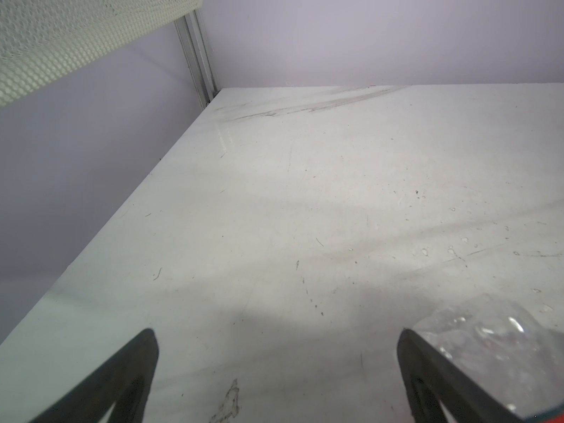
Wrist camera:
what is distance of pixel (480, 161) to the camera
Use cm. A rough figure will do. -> Pixel (480, 161) appears at a camera distance of 24 cm.
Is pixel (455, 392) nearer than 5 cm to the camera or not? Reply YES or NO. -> NO.
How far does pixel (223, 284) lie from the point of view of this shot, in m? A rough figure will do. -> From where the picture was taken, pixel (223, 284) is about 0.18 m away.
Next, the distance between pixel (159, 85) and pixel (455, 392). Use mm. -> The distance separating pixel (159, 85) and pixel (455, 392) is roughly 406 mm.
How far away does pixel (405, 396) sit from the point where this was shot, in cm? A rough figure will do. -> Seen from the camera, pixel (405, 396) lies at a depth of 13 cm.
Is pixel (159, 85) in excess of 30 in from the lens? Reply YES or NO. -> NO.
